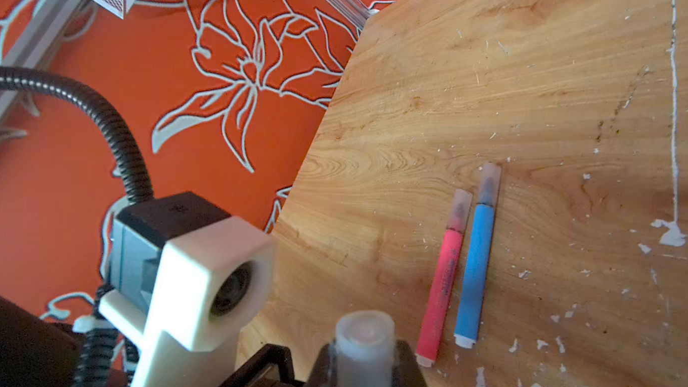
If the photo is cropped starting at the lower edge, would the translucent pen cap at column 491, row 171 be removed before the pink pen at column 434, row 317?
A) no
B) yes
A)
Measuring the gap starting at the gripper and ending at the translucent pen cap at column 491, row 171, which direction would the ruler point, from the camera's view, left or right?
A) left
B) right
B)
If air were blown at the blue pen at column 478, row 258 from the photo's middle outward, which way would the blue pen at column 478, row 258 be pushed, left or right?
A) right
B) left
A)
